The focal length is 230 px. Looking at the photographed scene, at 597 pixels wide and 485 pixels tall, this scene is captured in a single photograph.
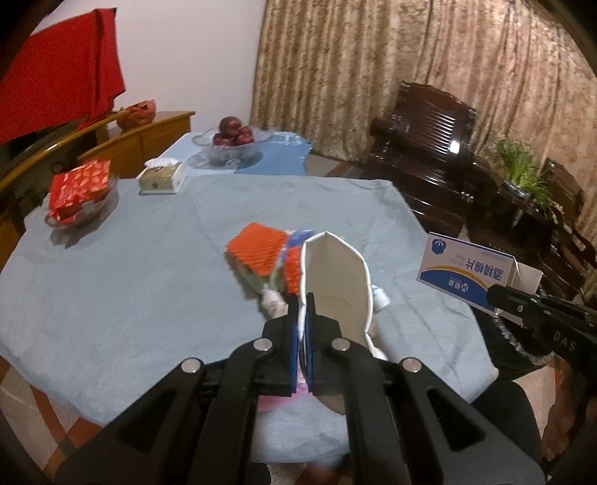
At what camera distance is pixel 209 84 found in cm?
162.3

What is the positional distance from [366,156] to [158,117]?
1.919 metres

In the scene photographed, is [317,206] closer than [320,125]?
Yes

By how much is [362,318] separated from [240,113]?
8.740ft

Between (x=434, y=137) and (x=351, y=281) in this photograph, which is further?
(x=434, y=137)

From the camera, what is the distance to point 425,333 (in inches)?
11.99

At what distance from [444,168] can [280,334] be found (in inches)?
79.39

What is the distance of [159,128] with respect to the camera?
104.8cm

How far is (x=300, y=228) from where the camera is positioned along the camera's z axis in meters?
0.470

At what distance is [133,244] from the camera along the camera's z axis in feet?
1.258

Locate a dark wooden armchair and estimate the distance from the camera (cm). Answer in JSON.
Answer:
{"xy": [428, 149], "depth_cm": 156.8}

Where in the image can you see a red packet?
(80, 190)

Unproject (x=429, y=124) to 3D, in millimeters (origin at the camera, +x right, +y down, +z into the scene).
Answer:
(1078, -1009, 1499)

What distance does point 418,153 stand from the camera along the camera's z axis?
5.315 feet

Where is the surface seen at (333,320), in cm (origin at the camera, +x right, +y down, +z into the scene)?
(1.4, 3.3, 9.6)

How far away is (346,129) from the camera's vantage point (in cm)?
208.5

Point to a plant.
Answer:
[522, 172]

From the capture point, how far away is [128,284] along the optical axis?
0.312m

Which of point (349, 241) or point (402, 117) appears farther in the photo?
point (402, 117)

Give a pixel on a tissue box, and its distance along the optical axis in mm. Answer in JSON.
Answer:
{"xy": [162, 179], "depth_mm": 501}

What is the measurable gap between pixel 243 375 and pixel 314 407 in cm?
22.2

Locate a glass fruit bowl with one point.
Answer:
[233,143]
